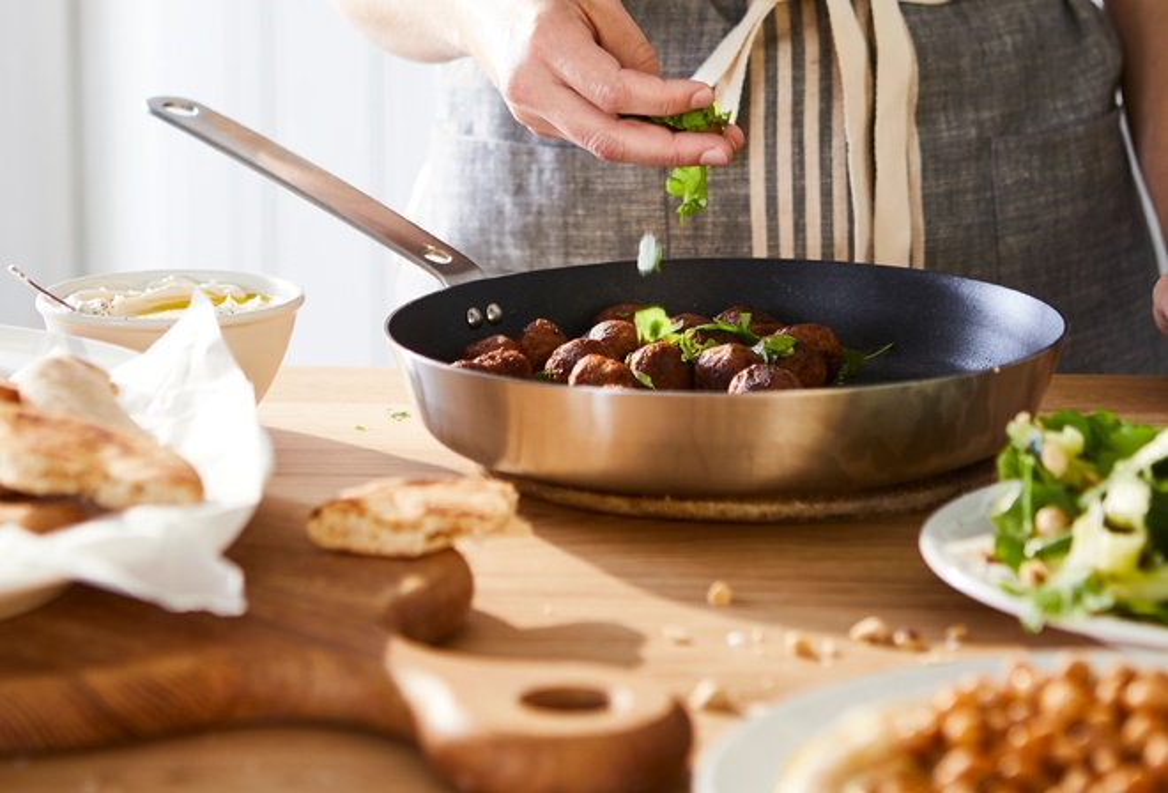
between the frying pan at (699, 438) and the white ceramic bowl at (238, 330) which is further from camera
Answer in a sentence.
That's the white ceramic bowl.
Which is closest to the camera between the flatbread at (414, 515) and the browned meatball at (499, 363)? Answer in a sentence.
Pretty sure it's the flatbread.
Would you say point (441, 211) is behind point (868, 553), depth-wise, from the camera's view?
yes
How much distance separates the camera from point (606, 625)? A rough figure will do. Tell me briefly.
About 35 inches from the camera.
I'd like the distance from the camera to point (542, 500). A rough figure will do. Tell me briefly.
40 inches.
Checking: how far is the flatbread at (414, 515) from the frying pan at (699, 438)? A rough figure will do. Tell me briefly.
Around 5 inches.
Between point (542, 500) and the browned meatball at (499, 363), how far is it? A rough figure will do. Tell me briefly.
Roughly 3 inches in a straight line.
